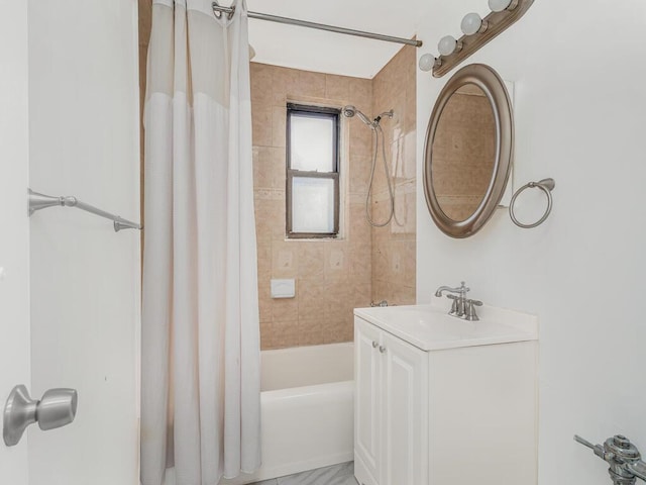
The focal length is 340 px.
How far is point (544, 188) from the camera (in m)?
1.082
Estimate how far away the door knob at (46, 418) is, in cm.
42.4
